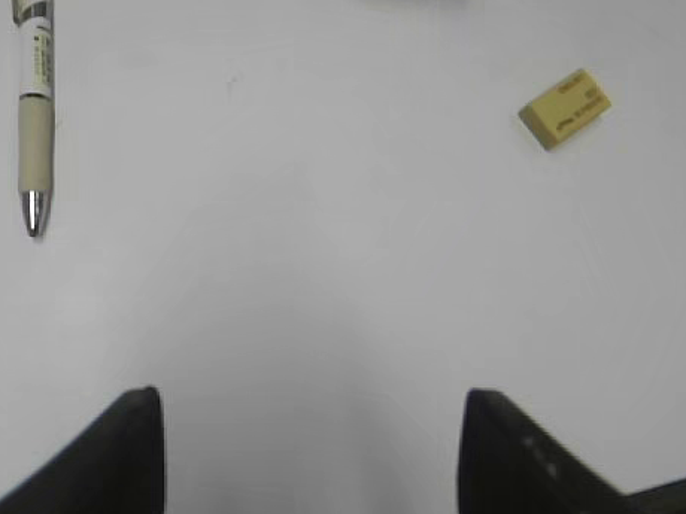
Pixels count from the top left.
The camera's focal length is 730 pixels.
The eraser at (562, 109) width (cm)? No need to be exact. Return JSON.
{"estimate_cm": 2}
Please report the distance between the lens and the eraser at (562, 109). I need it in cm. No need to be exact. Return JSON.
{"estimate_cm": 31}
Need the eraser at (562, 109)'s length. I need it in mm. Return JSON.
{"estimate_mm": 35}
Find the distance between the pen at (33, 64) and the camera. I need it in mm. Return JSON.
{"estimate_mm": 286}
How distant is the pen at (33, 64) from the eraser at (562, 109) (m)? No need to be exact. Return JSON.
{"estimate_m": 0.22}
